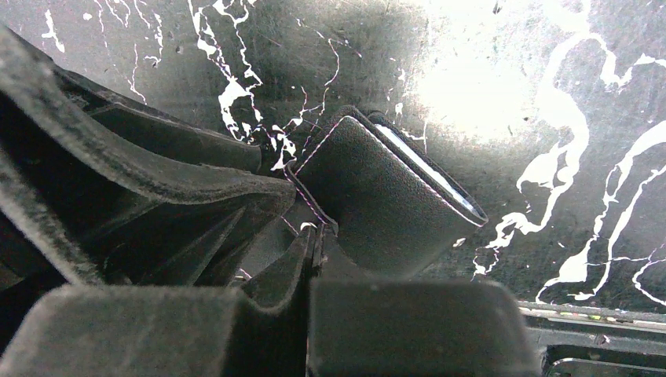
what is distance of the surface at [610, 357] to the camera 19.0 cm
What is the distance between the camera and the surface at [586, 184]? 15.0 cm
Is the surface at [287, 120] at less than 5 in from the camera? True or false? false
